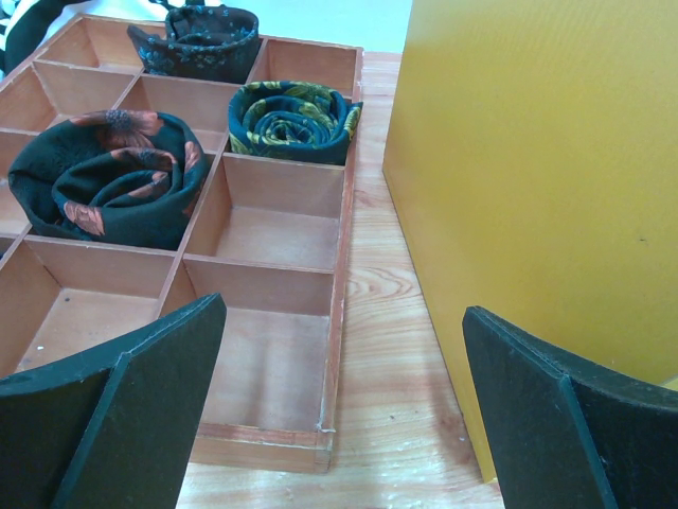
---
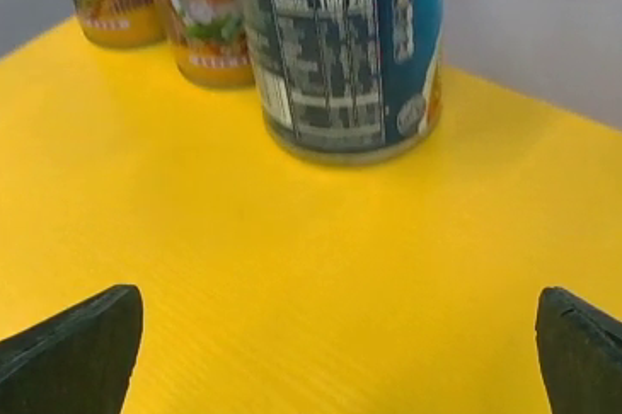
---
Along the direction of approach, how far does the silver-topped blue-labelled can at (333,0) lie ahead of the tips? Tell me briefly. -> Close to 12.5 centimetres.
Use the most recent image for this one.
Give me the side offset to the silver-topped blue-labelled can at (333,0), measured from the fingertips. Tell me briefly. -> Probably 0.5 centimetres left.
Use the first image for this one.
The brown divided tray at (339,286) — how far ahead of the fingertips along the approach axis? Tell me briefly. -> Around 4.6 centimetres to go.
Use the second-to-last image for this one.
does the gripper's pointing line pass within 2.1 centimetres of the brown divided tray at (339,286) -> Nope.
